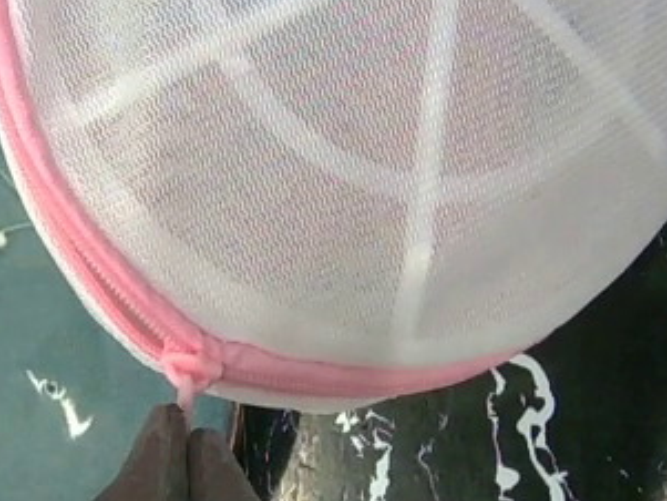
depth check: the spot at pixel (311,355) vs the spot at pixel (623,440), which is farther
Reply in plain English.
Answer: The spot at pixel (623,440), I'd say.
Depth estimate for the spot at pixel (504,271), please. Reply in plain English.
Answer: Approximately 152 millimeters.
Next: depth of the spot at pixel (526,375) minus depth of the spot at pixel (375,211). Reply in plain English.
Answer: My estimate is 134 millimeters.
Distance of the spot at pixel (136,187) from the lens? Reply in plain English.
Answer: About 137 millimeters from the camera.
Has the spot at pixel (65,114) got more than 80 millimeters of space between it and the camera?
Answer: yes
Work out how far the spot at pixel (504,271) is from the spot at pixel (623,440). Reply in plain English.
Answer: Estimated: 136 millimeters.
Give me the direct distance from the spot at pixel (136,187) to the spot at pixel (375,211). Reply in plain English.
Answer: Somewhere around 38 millimeters.
